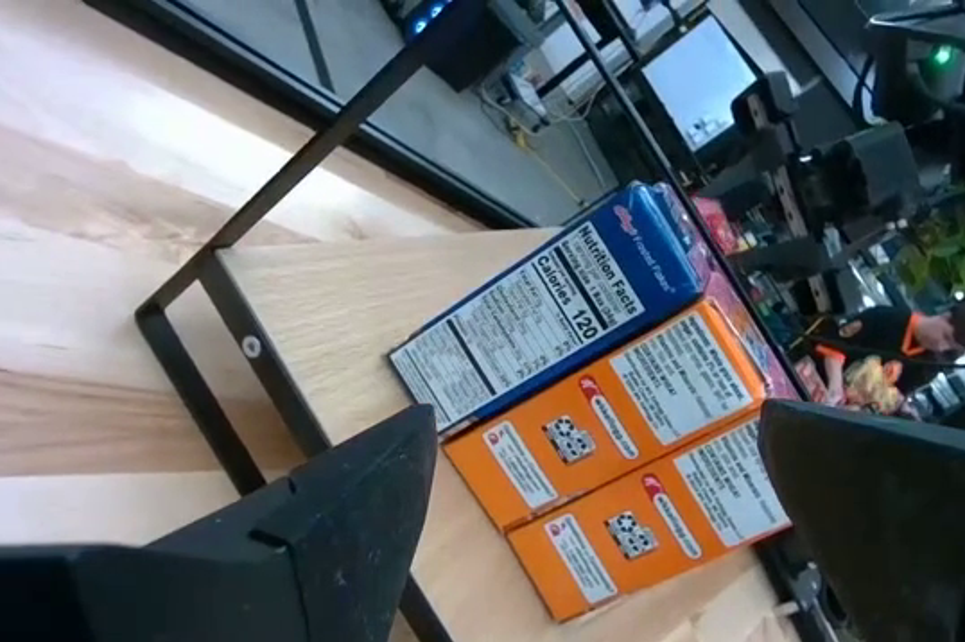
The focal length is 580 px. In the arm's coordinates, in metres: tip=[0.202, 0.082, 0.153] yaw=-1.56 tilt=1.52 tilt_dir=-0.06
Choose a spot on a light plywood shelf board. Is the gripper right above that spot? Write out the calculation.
Light plywood shelf board: pixel (341, 296)
Going straight down, the gripper lands: below the picture
Offset right in the picture ~ -0.034 m
Offset up in the picture ~ 0.122 m
Picture right, in the arm's axes = (cos(yaw), sin(yaw)) = (cos(-1.56), sin(-1.56)) = (0.011, -1.000)
Picture up, in the arm's axes = (-sin(yaw), cos(yaw)) = (1.000, 0.011)
Move = offset right * picture right + offset up * picture up = -0.034 * (0.011, -1.000) + 0.122 * (1.000, 0.011) = (0.122, 0.035) m
Target = tip + move = (0.202, 0.082) + (0.122, 0.035) = (0.324, 0.117) m
Length of the move = sqrt(0.122**2 + 0.035**2) = 0.127 m
Lined up (within 0.02 m)? 0.127 >= 0.02, so no
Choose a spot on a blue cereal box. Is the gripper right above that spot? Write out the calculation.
Blue cereal box: pixel (612, 277)
Going straight down, the gripper lands: below the picture
Offset right in the picture ~ 0.009 m
Offset up in the picture ~ 0.088 m
Picture right, in the arm's axes = (cos(yaw), sin(yaw)) = (cos(-1.56), sin(-1.56)) = (0.011, -1.000)
Picture up, in the arm's axes = (-sin(yaw), cos(yaw)) = (1.000, 0.011)
Move = offset right * picture right + offset up * picture up = 0.009 * (0.011, -1.000) + 0.088 * (1.000, 0.011) = (0.088, -0.008) m
Target = tip + move = (0.202, 0.082) + (0.088, -0.008) = (0.290, 0.074) m
Length of the move = sqrt(0.088**2 + (-0.008)**2) = 0.088 m
Lined up (within 0.02 m)? 0.088 >= 0.02, so no
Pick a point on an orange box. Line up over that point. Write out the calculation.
Orange box: pixel (675, 384)
Going straight down, the gripper lands: below the picture
Offset right in the picture ~ 0.049 m
Offset up in the picture ~ 0.076 m
Picture right, in the arm's axes = (cos(yaw), sin(yaw)) = (cos(-1.56), sin(-1.56)) = (0.011, -1.000)
Picture up, in the arm's axes = (-sin(yaw), cos(yaw)) = (1.000, 0.011)
Move = offset right * picture right + offset up * picture up = 0.049 * (0.011, -1.000) + 0.076 * (1.000, 0.011) = (0.077, -0.048) m
Target = tip + move = (0.202, 0.082) + (0.077, -0.048) = (0.279, 0.034) m
Length of the move = sqrt(0.077**2 + (-0.048)**2) = 0.091 m
Lined up before the move (within 0.02 m)? 0.091 >= 0.02, so no
